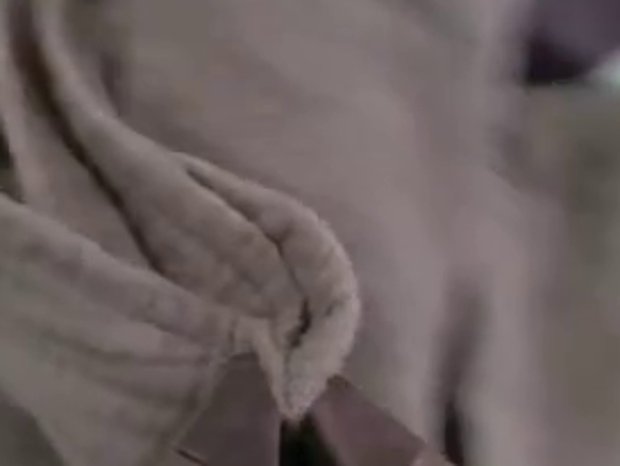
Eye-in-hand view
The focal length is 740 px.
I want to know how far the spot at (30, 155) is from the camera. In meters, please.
Around 0.128 m.
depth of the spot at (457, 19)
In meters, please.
Around 0.152 m.
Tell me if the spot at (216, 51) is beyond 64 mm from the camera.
Yes.
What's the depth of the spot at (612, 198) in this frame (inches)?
Around 8.9 in.
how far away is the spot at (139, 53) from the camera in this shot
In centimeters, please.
Around 13.7 cm.
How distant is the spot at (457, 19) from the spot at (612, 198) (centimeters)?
Around 9.9 cm.
